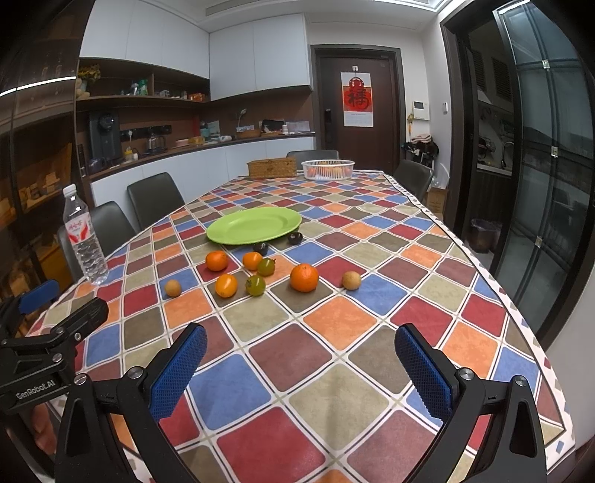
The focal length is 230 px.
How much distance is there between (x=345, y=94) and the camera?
2.01 meters

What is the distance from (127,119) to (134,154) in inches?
12.73

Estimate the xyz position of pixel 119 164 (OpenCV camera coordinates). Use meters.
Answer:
(-1.257, -0.637, 1.123)

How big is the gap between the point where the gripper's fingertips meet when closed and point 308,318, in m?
0.14

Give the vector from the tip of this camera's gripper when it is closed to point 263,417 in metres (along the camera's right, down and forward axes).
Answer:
(-0.033, 0.101, 0.029)

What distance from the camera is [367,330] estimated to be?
0.24 metres

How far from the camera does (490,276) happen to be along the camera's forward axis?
11.38 inches

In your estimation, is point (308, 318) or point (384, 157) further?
point (384, 157)

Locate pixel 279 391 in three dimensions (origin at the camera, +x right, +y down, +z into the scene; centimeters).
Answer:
(-1.9, 12.3, 18.2)

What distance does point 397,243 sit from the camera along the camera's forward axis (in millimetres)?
419

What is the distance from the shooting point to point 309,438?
13.9 cm

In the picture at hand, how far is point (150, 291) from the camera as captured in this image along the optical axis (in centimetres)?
32.4

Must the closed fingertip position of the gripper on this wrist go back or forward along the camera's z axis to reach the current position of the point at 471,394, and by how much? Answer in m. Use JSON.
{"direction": "back", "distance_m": 0.080}

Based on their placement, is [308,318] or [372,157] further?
[372,157]

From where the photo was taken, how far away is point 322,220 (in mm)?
543

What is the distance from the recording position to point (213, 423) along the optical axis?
14.9cm

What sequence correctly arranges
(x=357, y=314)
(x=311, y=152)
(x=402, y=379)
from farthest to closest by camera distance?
1. (x=311, y=152)
2. (x=357, y=314)
3. (x=402, y=379)

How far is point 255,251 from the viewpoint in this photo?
40.2cm

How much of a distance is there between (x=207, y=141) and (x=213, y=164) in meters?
0.51

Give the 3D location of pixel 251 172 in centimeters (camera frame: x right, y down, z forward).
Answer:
(-26.0, -43.3, 112.3)

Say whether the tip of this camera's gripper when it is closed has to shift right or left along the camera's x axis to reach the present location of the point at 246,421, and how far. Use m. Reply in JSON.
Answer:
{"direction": "left", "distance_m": 0.047}

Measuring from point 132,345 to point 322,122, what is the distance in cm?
249.4

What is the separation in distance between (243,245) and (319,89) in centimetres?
234.1

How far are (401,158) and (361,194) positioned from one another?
1816 mm

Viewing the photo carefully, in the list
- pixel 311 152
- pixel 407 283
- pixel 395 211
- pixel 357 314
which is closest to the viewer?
pixel 357 314

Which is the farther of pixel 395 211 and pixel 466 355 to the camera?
pixel 395 211

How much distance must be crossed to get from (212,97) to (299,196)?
191.5 cm
